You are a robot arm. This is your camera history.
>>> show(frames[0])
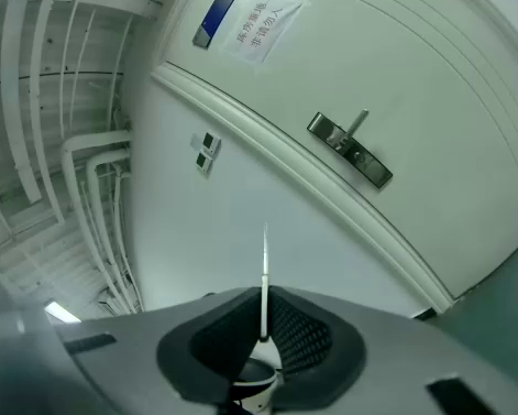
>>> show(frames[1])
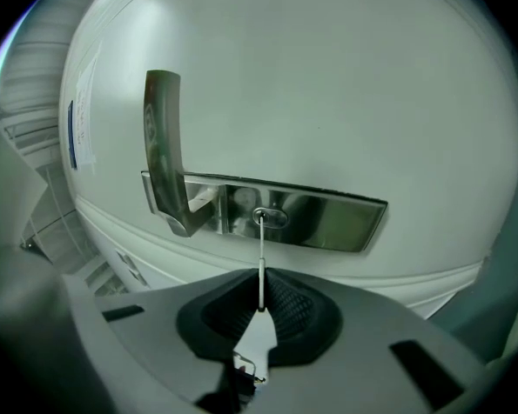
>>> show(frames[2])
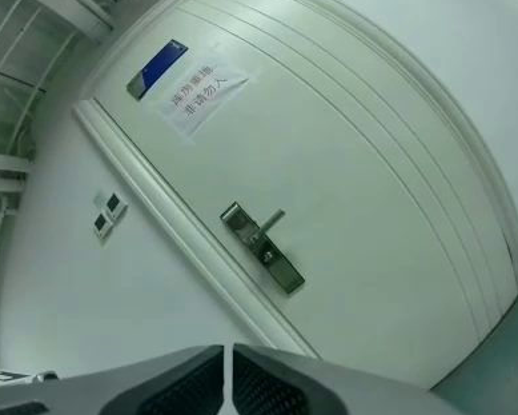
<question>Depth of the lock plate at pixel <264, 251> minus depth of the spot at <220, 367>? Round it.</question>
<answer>54cm</answer>
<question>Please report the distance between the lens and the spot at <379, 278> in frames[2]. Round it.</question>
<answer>60cm</answer>
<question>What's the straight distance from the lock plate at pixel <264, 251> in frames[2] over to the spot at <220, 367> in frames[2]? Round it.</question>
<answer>54cm</answer>
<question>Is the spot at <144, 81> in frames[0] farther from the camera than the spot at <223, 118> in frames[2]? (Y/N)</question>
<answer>Y</answer>
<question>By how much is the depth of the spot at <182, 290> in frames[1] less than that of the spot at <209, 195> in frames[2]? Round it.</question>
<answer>60cm</answer>
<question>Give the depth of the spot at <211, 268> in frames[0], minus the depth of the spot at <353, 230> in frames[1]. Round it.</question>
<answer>95cm</answer>
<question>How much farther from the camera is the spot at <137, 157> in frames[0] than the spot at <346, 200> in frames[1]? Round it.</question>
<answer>95cm</answer>
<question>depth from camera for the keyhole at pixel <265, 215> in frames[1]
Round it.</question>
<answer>14cm</answer>
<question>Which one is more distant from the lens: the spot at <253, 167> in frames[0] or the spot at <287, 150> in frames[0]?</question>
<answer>the spot at <253, 167> in frames[0]</answer>
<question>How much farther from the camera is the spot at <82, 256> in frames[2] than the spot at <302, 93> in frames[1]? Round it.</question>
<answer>60cm</answer>
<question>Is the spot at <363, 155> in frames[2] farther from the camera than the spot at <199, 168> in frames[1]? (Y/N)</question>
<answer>Y</answer>
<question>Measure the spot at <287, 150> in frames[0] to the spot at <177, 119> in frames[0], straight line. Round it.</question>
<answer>62cm</answer>
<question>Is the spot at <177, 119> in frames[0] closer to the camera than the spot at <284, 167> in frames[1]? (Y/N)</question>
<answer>N</answer>
